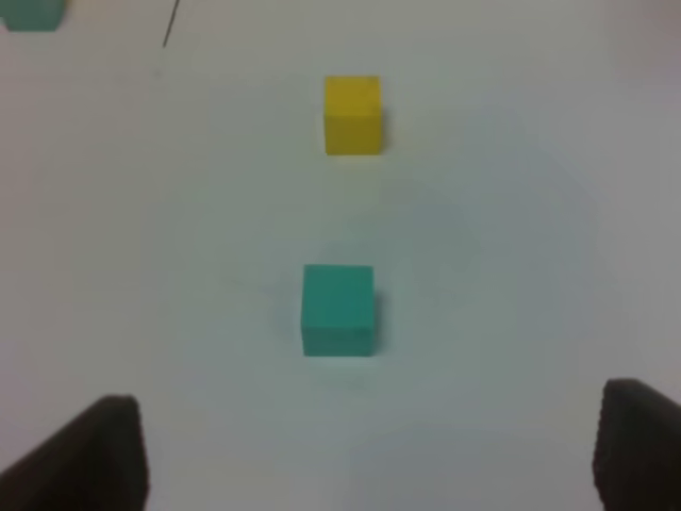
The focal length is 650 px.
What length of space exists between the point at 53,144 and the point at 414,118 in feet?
0.876

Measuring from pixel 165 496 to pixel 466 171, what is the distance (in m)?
0.287

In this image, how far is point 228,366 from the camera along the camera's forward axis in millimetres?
375

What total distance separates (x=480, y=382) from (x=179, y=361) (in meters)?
0.174

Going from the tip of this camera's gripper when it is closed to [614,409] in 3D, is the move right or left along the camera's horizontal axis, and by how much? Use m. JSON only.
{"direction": "right", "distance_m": 0.044}

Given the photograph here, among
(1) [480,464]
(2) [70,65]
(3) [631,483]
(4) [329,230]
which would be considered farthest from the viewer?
(2) [70,65]

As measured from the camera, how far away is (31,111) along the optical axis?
1.632ft

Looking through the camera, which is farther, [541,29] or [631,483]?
[541,29]

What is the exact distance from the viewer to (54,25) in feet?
1.817

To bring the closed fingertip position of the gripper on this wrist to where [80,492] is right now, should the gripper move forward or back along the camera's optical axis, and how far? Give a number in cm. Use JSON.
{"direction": "back", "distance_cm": 2.6}

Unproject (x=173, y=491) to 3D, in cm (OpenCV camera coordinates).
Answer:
(-8.6, 12.0, 33.5)

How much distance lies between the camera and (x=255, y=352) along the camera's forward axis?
0.381 m

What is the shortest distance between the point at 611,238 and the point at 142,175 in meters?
0.323

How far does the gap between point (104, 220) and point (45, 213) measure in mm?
41

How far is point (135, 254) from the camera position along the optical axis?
0.421m

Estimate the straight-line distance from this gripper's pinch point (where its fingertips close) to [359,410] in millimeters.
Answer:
246

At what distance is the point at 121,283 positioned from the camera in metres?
0.408

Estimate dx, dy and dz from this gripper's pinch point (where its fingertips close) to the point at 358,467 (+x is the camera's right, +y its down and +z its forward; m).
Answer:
(0.006, 0.081, 0.222)

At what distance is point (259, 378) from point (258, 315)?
4.1 centimetres

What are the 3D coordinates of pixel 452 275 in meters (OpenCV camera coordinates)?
(0.070, 0.012, 0.413)

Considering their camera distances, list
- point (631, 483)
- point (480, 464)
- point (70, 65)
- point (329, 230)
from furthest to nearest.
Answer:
point (70, 65)
point (329, 230)
point (480, 464)
point (631, 483)

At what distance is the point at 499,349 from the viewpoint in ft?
1.255

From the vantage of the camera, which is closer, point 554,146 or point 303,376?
point 303,376

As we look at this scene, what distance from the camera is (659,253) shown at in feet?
1.387

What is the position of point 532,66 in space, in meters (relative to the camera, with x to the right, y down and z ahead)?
(0.154, -0.154, 0.530)

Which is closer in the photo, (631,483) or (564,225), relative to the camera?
(631,483)

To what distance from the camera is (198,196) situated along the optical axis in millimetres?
450
